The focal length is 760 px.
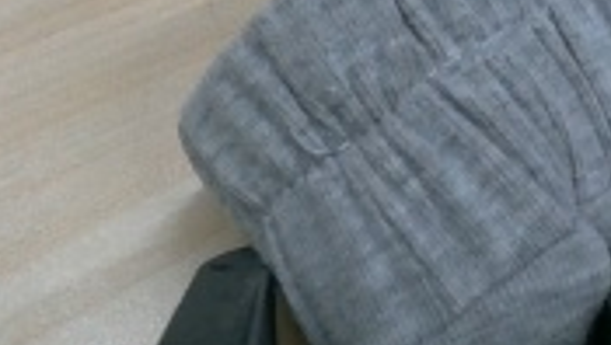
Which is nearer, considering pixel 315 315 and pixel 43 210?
pixel 315 315

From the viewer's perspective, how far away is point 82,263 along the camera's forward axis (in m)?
0.11

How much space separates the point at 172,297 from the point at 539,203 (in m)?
0.06

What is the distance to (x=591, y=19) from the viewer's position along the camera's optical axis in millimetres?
100

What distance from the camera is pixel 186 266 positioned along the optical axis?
0.12 m

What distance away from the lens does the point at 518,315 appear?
80 millimetres

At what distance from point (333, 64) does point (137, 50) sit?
0.05 m

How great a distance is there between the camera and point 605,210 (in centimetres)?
9.1

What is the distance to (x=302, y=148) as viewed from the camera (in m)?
0.09

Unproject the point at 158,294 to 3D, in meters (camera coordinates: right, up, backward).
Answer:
(-0.022, -0.018, -0.113)

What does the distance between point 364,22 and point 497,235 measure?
0.100 feet

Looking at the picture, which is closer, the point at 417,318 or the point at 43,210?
the point at 417,318

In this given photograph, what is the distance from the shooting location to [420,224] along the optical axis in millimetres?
85

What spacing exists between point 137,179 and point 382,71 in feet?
0.16

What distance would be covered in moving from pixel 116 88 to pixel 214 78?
0.04 metres

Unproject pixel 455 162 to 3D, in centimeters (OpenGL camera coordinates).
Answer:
(1.8, 0.1, -8.8)

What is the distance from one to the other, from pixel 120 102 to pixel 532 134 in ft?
0.22

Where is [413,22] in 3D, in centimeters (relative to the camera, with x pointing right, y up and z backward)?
(1.3, 1.8, -9.4)

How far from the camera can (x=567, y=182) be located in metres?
0.09

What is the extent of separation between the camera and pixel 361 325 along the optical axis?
84 millimetres

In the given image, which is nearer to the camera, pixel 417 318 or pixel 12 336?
pixel 417 318
